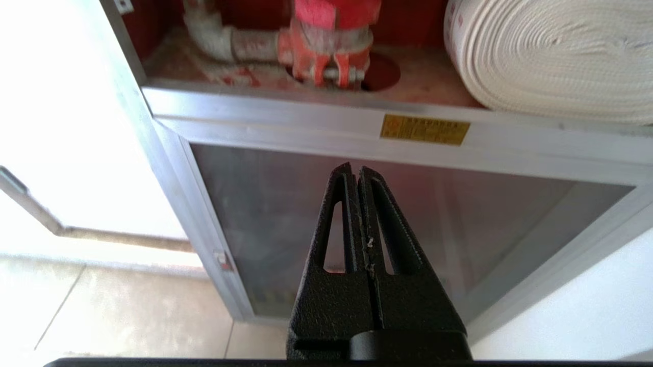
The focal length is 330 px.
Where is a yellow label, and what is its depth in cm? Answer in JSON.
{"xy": [425, 129], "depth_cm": 36.0}
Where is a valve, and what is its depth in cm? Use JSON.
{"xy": [331, 45], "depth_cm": 35.1}
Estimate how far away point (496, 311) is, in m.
0.725
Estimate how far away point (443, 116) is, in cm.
34.9
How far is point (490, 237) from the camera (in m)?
0.516
